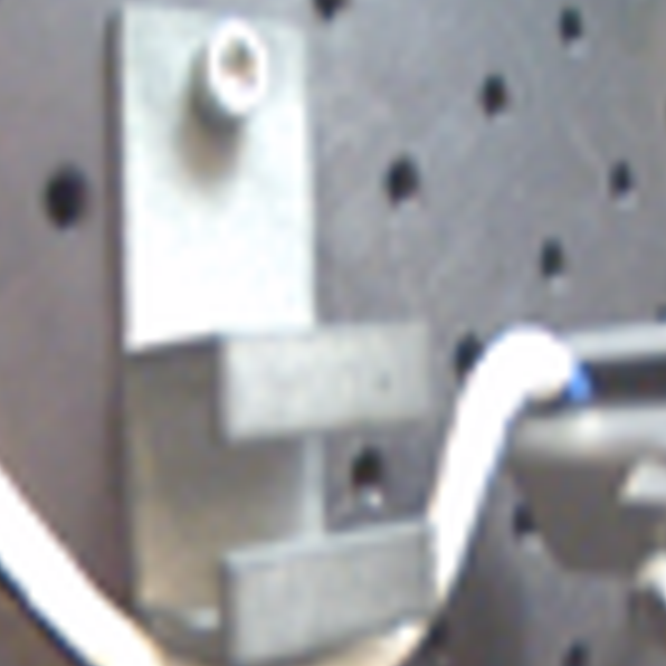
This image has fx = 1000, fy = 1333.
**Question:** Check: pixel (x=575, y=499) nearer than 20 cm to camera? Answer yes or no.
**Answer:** yes

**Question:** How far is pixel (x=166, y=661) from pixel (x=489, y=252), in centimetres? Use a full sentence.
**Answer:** A string stretched from pixel (x=166, y=661) to pixel (x=489, y=252) would measure 7.7 cm.

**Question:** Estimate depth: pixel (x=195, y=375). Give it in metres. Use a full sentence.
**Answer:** Seen from the camera, pixel (x=195, y=375) lies at a depth of 0.112 m.

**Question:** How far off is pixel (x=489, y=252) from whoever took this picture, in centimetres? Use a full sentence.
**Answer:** Pixel (x=489, y=252) appears at a camera distance of 16.8 cm.

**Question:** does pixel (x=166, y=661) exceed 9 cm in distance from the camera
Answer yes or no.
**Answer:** yes

